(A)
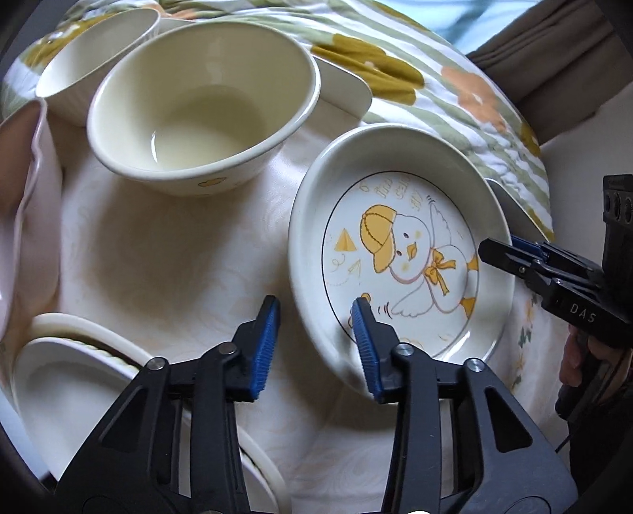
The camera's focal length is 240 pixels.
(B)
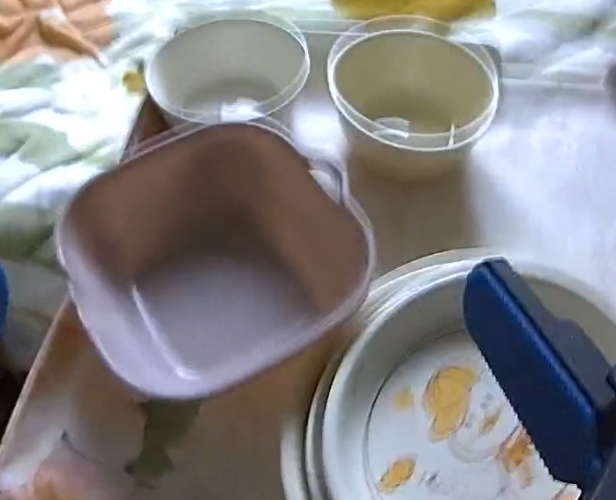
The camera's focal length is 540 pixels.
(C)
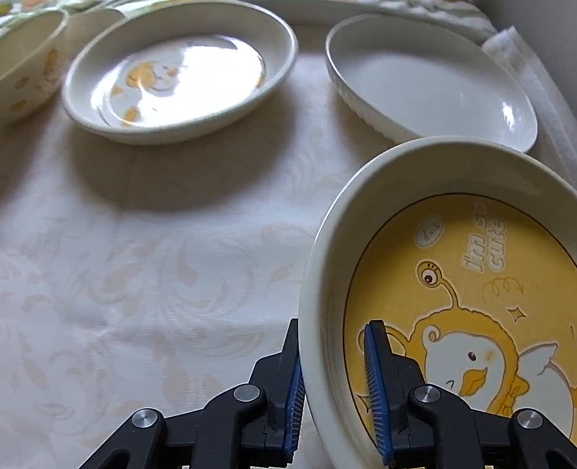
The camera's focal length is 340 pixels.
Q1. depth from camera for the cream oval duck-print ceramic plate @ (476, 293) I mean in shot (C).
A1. Estimated at 5.7in.

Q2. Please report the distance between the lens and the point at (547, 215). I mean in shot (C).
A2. Approximately 6.2in.

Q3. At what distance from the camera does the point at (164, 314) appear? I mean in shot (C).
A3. That's 6.2in.

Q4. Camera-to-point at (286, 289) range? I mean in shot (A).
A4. Roughly 5.0in.

